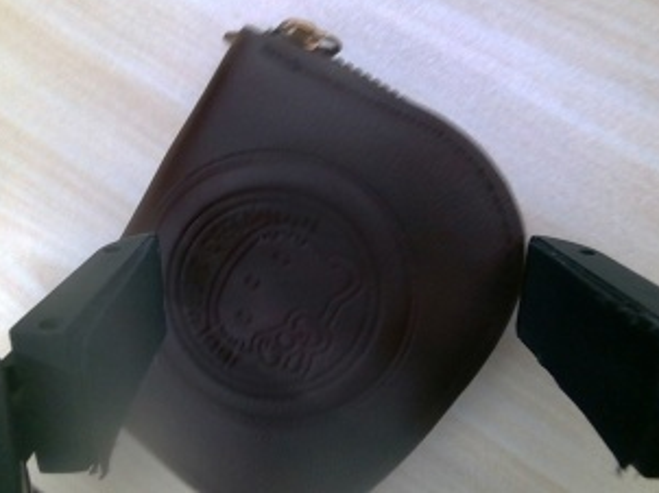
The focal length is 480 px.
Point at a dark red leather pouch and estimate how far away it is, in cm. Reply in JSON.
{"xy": [328, 210], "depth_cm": 10.2}
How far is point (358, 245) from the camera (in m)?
0.102
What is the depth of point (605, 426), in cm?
7.3
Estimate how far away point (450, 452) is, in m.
0.135
